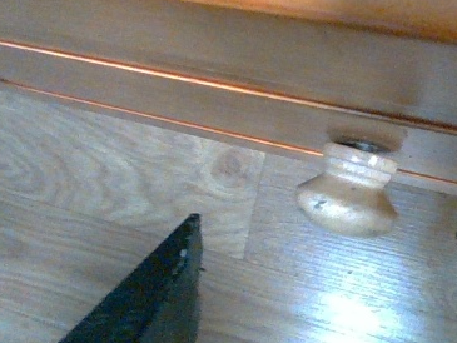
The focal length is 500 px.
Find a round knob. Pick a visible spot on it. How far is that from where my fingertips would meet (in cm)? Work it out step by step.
Where the fingertips would meet: pixel (324, 227), depth ≈ 10.0 cm
Round knob: pixel (348, 190), depth ≈ 11.5 cm
Ahead = object depth - fingertip depth = 11.5 - 10.0 = 1.5 cm
Right of the fingertips ≈ 0.7 cm
Down from the fingertips ≈ -0.5 cm
Distance = √(ahead² + right² + down²) = √(1.5² + 0.7² + (-0.5)²) = 1.7 cm
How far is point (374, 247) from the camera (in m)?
0.42
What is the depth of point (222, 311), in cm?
43.5
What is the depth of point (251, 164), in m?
0.46
